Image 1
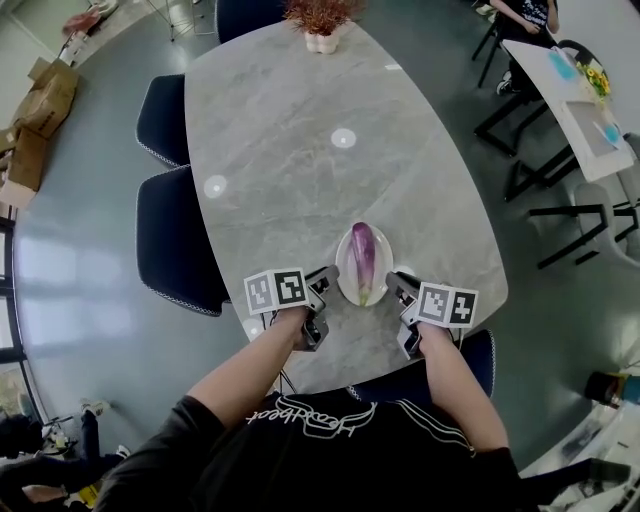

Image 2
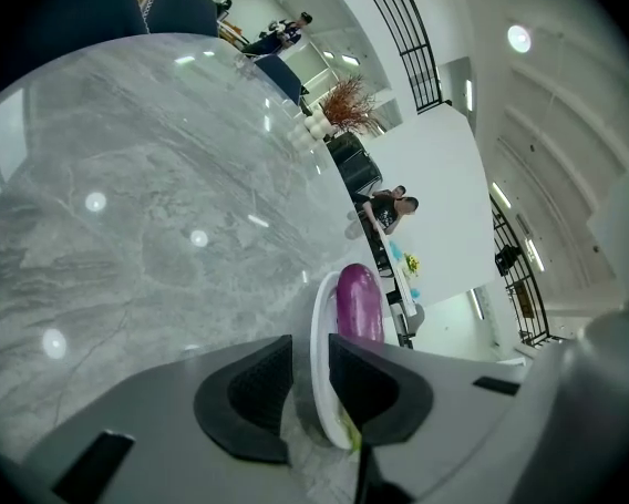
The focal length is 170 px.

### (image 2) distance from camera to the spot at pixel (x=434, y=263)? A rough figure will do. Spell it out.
eight feet

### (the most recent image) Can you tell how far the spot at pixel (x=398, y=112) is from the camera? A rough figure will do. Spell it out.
eleven feet

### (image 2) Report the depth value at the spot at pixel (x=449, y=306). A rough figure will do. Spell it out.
thirteen feet

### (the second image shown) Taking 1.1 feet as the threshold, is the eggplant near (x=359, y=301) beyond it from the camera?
no

